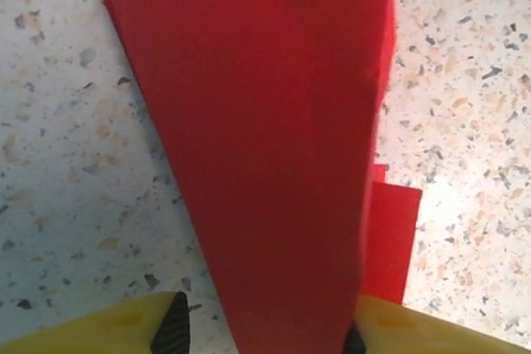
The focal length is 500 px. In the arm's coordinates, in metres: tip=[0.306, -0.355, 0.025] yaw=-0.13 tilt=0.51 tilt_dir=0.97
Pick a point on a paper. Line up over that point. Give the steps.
Paper: at (252, 84)
Where the gripper would land: (249, 303)
Offset right in the picture ≈ 0.000 m
Offset up in the picture ≈ 0.044 m
Picture right, in the arm's axes = (cos(yaw), sin(yaw)) = (cos(-0.13), sin(-0.13)) = (0.992, -0.130)
Picture up, in the arm's axes = (-sin(yaw), cos(yaw)) = (0.130, 0.992)
Move = offset right × picture right + offset up × picture up = 0.000 × (0.992, -0.130) + 0.044 × (0.130, 0.992) = (0.006, 0.044) m
Goal = tip + move = (0.306, -0.355) + (0.006, 0.044) = (0.312, -0.311) m
Distance to move = √(0.006² + 0.044²) = 0.044 m
Lined up already (within 0.02 m)? 0.044 ≥ 0.02, so no
